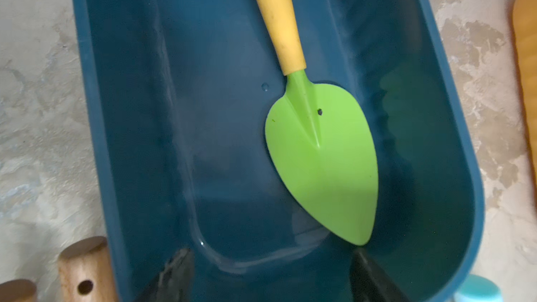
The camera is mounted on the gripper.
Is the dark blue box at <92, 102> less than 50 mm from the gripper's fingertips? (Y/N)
N
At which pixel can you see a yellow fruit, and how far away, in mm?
There isn't a yellow fruit in this view.
